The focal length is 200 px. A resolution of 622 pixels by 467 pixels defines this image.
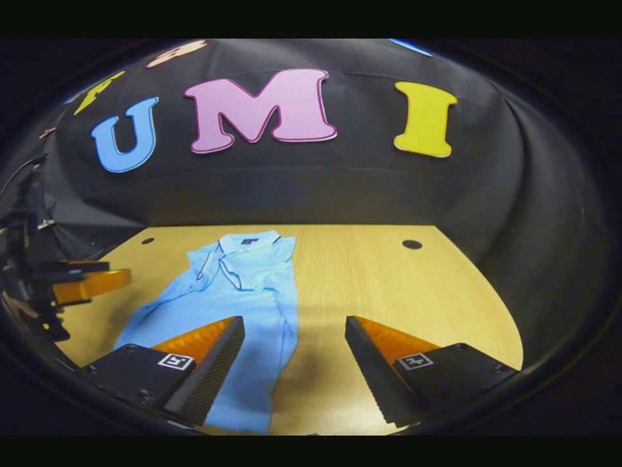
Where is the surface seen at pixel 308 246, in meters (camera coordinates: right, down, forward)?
(-0.006, 0.039, 0.511)

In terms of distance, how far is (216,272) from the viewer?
40.1 cm

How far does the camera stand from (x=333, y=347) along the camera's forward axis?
0.768ft

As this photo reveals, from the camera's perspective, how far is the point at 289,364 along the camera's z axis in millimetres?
203

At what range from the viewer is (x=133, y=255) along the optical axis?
46.1 centimetres

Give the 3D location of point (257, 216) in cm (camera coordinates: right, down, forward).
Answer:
(-17.5, -6.4, 63.4)

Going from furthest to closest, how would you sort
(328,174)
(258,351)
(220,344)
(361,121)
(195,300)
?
(328,174), (361,121), (195,300), (258,351), (220,344)

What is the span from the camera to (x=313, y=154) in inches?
18.78

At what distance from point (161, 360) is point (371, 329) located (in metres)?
0.134

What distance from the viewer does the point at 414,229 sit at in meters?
0.602

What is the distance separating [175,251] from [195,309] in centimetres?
30.0

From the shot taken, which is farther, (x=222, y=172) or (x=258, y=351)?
(x=222, y=172)

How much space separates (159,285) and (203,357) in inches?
15.99

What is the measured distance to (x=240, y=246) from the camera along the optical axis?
51.0 cm

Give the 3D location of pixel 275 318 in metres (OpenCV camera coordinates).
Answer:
(-0.056, 0.154, 0.286)

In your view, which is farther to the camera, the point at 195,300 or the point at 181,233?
the point at 181,233

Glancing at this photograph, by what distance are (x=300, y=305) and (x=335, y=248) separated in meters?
0.223

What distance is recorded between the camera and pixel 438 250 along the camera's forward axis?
0.480 metres

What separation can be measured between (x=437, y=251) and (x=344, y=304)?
0.357 meters

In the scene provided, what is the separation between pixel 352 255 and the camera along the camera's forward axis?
1.538ft

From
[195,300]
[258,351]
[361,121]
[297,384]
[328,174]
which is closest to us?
[297,384]

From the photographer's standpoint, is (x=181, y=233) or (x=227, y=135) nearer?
(x=227, y=135)

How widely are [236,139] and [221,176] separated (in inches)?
5.67
